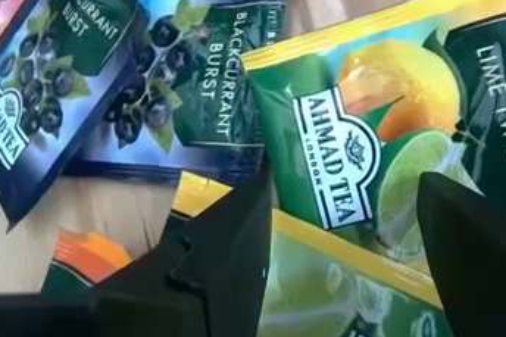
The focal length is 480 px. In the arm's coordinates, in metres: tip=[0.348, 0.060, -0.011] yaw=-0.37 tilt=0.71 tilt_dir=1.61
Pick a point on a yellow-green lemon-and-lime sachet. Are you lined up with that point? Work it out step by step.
Yellow-green lemon-and-lime sachet: pixel (447, 124)
Going straight down, the gripper lands at: (355, 190)
Gap right in the picture ≈ 0.021 m
Gap up in the picture ≈ 0.012 m
Picture right, in the arm's axes = (cos(yaw), sin(yaw)) = (cos(-0.37), sin(-0.37)) = (0.932, -0.362)
Picture up, in the arm's axes = (-sin(yaw), cos(yaw)) = (0.362, 0.932)
Move = gap right · picture right + gap up · picture up = 0.021 · (0.932, -0.362) + 0.012 · (0.362, 0.932) = (0.024, 0.004) m
Goal = tip + move = (0.348, 0.060) + (0.024, 0.004) = (0.372, 0.064) m
Length of the move = √(0.024² + 0.004²) = 0.024 m
Lined up (within 0.02 m)? 0.024 ≥ 0.02, so no
